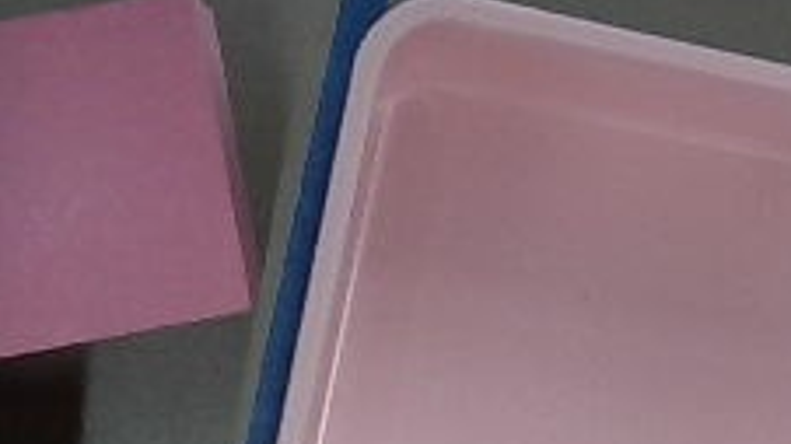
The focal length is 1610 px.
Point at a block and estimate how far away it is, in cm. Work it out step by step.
Location: (54, 148)
Opposite edges: (32, 19), (91, 339)
Size in pixels = sqrt((91 - 32)^2 + (339 - 19)^2) = 325 px
Real size ≈ 5.9 cm
Distance = focal length * real size / size in pixels = 1610 * 5.9 / 325 = 29.2 cm
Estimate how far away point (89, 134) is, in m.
0.291
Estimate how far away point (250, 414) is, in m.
0.357
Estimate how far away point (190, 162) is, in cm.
29.4
